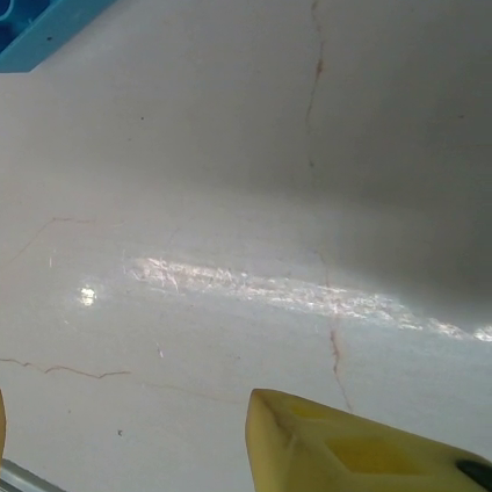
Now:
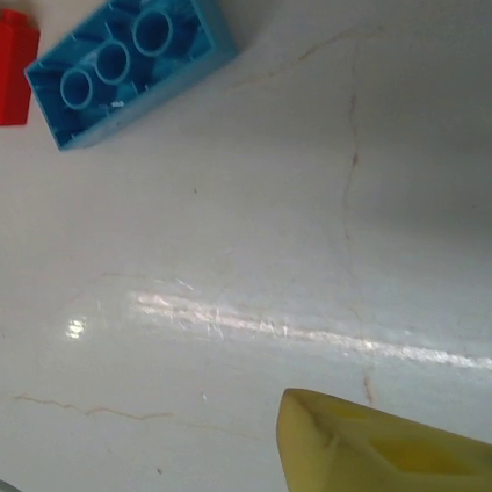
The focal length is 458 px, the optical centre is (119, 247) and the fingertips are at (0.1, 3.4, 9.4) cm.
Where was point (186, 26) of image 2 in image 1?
out of view
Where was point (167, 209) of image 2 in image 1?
[113, 141]
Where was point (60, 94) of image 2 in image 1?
out of view
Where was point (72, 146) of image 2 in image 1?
out of view
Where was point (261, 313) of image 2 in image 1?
[217, 259]
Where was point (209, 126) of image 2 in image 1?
[154, 38]
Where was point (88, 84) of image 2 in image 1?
out of view
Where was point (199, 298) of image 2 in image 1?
[151, 243]
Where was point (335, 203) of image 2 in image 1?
[297, 125]
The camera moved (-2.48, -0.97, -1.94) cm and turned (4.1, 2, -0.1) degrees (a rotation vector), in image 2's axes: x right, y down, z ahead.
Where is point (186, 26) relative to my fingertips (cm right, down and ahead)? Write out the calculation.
Same point in image 1: out of view, so can't triangulate
Depth ≈ 13.2 cm
Right of the camera = (x - centre x) * depth / focal length = (186 - 119) * 13.2 / 458 = 1.9 cm
Down from the camera = (y - centre y) * depth / focal length = (26 - 247) * 13.2 / 458 = -6.4 cm
Offset = (right, down, depth) - fingertips = (1.9, -6.4, 13.2) - (0.1, 3.4, 9.4) = (1.8, -9.8, 3.8) cm
If I closed now, would that point be between the fingertips? no
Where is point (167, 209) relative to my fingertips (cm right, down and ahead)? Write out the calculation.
Same point in image 1: (113, 141)
Lens distortion: small
Without the rotation = (113, 141) rotated by (-4.1, -2, 0.1) degrees = (97, 175)
Parallax in x = 97 - 167 = -70 px
Pixels from centre = 97 - 119 = -22 px
Depth = (focal length * move right - pixels from centre * move ahead) / parallax = (458 * (-2.48) - (-22) * (-1.94)) / (-70) = (-1135.84 - 42.68) / (-70) = -1178.52 / (-70) = 16.8 cm
Right of the camera = (x - centre x) * depth / focal length = (167 - 119) * 16.8 / 458 = 1.8 cm
Down from the camera = (y - centre y) * depth / focal length = (209 - 247) * 16.8 / 458 = -1.4 cm
Offset = (right, down, depth) - fingertips = (1.8, -1.4, 16.8) - (0.1, 3.4, 9.4) = (1.7, -4.8, 7.4) cm
If I closed now, would that point be between the fingertips? no
